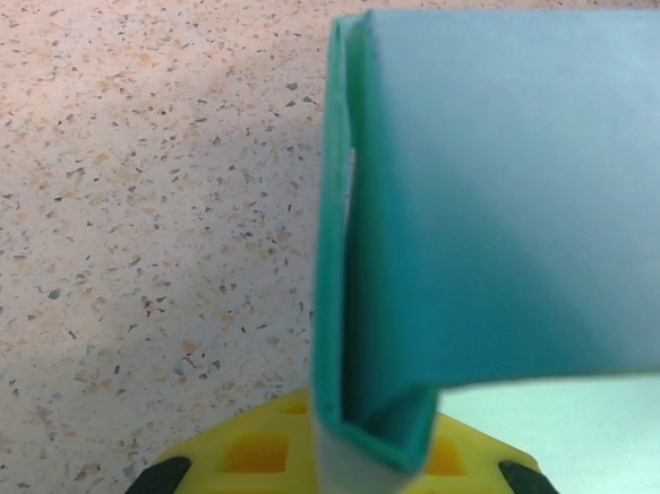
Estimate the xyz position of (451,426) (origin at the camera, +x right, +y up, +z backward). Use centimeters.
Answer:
(2.0, -3.0, -7.2)

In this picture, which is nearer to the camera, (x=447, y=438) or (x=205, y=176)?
(x=447, y=438)

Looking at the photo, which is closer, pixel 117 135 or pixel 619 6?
pixel 117 135

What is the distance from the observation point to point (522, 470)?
59mm

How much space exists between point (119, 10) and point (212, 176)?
9.6 cm

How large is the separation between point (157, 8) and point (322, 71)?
7.8cm

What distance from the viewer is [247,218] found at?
0.146 meters

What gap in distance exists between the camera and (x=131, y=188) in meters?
0.149

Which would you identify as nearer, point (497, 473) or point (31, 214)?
point (497, 473)

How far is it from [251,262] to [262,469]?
75mm

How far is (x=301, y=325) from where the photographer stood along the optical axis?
13.1cm

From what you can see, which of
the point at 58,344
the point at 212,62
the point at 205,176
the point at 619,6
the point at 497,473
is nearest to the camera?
the point at 497,473

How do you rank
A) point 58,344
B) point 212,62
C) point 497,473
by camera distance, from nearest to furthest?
point 497,473 < point 58,344 < point 212,62

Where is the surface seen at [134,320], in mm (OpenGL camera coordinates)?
(-57, -22, -129)

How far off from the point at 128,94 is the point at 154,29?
3.6cm

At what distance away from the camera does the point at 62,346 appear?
12.5cm

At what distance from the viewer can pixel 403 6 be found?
19.8cm

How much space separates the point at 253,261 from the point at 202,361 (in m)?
0.034

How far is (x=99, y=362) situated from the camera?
12.4cm

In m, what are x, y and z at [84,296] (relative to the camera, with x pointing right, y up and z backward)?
(-0.073, -0.015, -0.132)

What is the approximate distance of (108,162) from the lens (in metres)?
0.153

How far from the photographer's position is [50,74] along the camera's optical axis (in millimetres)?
169
